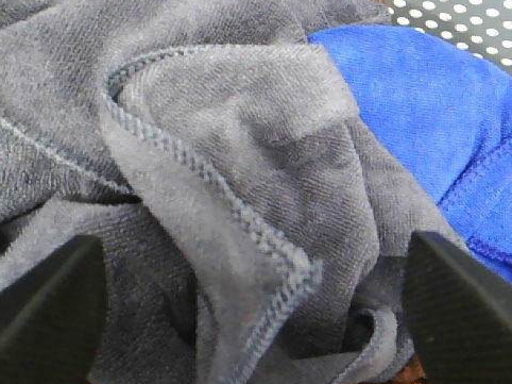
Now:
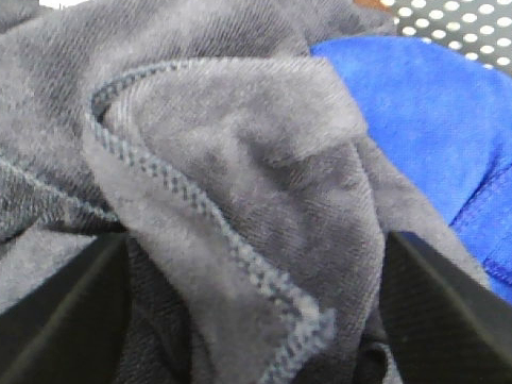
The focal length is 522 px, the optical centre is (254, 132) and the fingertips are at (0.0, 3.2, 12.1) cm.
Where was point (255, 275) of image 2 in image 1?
[255, 233]
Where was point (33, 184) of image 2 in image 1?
[53, 159]
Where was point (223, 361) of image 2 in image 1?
[225, 316]
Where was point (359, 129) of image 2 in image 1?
[352, 112]
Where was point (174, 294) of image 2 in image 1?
[182, 258]
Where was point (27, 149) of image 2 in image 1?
[47, 127]
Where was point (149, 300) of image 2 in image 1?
[158, 264]
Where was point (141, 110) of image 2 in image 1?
[152, 91]
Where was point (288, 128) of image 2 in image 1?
[286, 110]
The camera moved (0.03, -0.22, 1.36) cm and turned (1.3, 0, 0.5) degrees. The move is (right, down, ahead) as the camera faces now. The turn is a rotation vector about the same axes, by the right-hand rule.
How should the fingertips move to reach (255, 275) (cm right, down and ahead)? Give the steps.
Same point in image 1: (255, 233)
Lens distortion: small
Without the rotation = (255, 233) rotated by (-1.3, 0, -0.5) degrees = (256, 245)
Disparity in y = 245 − 275 = -30 px
Pixels from centre = 245 − 132 = 113 px
Depth = (focal length × move down − pixels from centre × move ahead) / disparity = (522 × (-0.22) − 113 × 1.36) / (-30) = (-114.84 − 153.68) / (-30) = -268.52 / (-30) = 9.0 cm
Right of the camera = (x − centre x) × depth / focal length = (255 − 254) × 9.0 / 522 = 0.0 cm
Down from the camera = (y − centre y) × depth / focal length = (275 − 132) × 9.0 / 522 = 2.5 cm
Offset = (right, down, depth) − fingertips = (0.0, 2.5, 9.0) − (0.0, 3.2, 12.1) = (0.0, -0.7, -3.1) cm
Would closing now pinch that exact spot? maybe
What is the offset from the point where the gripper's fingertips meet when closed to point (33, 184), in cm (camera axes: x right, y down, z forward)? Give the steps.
Same point in image 1: (53, 159)
Lens distortion: small
Without the rotation = (53, 159) rotated by (-1.3, 0, -0.5) degrees = (53, 173)
Disparity in x = 53 − 33 = 20 px
Pixels from centre = 53 − 254 = -201 px
Depth = (focal length × move right − pixels from centre × move ahead) / disparity = (522 × 0.03 − (-201) × 1.36) / 20 = (15.66 − (-273.36)) / 20 = 289.02 / 20 = 14.5 cm
Right of the camera = (x − centre x) × depth / focal length = (33 − 254) × 14.5 / 522 = -6.1 cm
Down from the camera = (y − centre y) × depth / focal length = (184 − 132) × 14.5 / 522 = 1.4 cm
Offset = (right, down, depth) − fingertips = (-6.1, 1.4, 14.5) − (0.0, 3.2, 12.1) = (-6.1, -1.8, 2.4) cm
Would closing now pinch that exact spot? no
